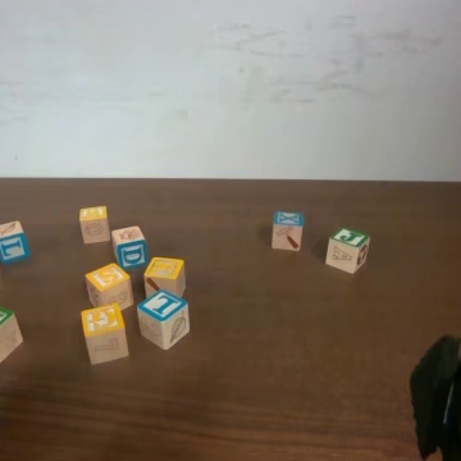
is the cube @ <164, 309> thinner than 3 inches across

yes

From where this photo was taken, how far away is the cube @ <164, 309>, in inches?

12.9

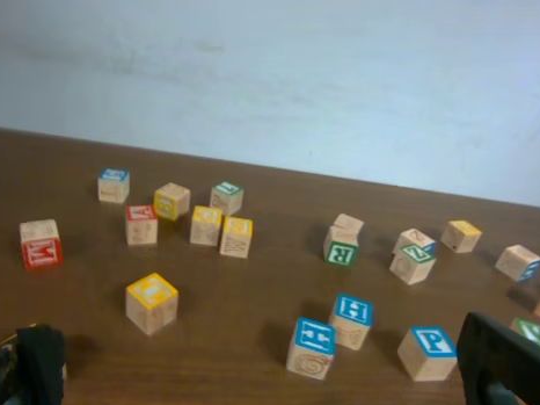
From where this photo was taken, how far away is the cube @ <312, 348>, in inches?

10.9

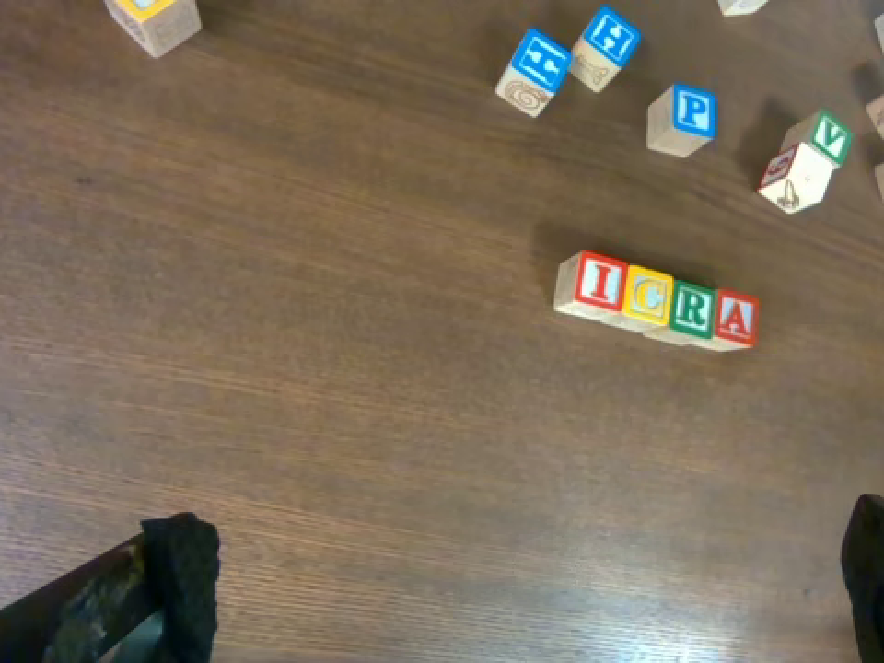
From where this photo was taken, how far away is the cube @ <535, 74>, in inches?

13.2

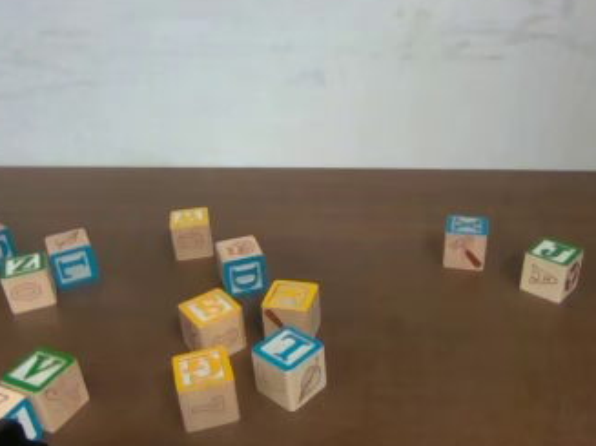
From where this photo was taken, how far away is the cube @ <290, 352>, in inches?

12.9

